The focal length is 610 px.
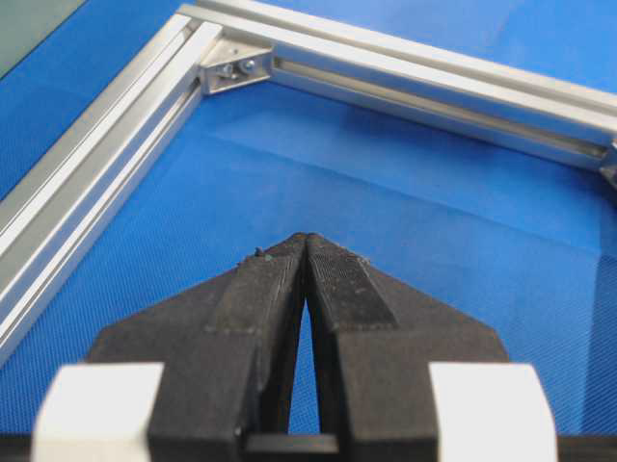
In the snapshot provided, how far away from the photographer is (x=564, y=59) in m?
0.351

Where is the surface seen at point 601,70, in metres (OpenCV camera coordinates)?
(0.172, -0.089, 0.346)

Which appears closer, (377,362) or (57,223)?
(377,362)

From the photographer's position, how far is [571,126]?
0.908 ft

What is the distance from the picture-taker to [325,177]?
284 mm

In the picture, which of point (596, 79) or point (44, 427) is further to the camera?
point (596, 79)

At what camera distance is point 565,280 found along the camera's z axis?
10.00 inches

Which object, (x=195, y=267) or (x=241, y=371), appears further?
(x=195, y=267)

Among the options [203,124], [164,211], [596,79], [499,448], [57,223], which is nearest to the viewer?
[499,448]

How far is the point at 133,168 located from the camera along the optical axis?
0.886 ft

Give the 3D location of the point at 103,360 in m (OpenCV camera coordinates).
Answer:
(-0.023, 0.016, 0.071)

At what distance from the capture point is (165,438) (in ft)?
0.202

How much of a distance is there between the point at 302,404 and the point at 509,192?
0.464 ft

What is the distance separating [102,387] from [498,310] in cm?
20.5

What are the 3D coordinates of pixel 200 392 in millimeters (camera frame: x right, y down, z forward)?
(-11, 18, 66)

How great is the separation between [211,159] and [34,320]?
0.106 m

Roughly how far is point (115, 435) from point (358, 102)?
0.267m

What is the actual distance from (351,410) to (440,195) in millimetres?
226

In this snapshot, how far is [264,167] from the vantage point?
0.939 feet

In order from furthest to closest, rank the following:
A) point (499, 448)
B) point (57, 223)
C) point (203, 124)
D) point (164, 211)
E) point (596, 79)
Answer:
point (596, 79)
point (203, 124)
point (164, 211)
point (57, 223)
point (499, 448)

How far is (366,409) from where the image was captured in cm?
6.4

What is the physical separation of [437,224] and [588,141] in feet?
0.272

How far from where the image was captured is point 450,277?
0.830 ft
